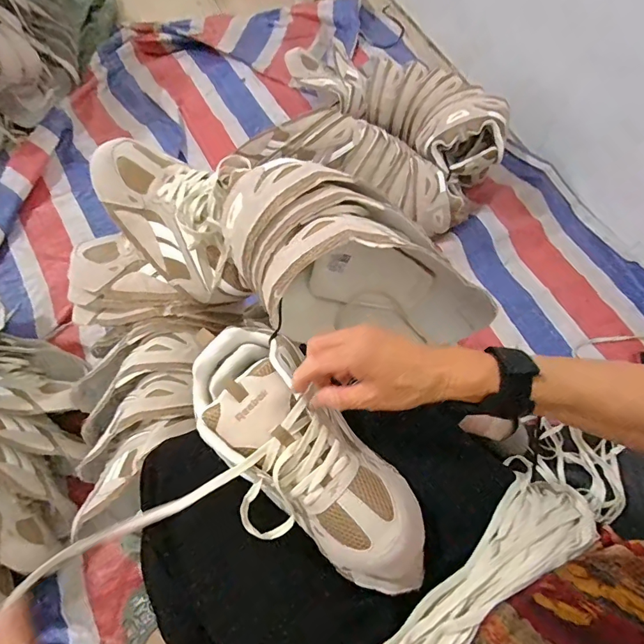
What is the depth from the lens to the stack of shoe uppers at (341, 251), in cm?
45.6
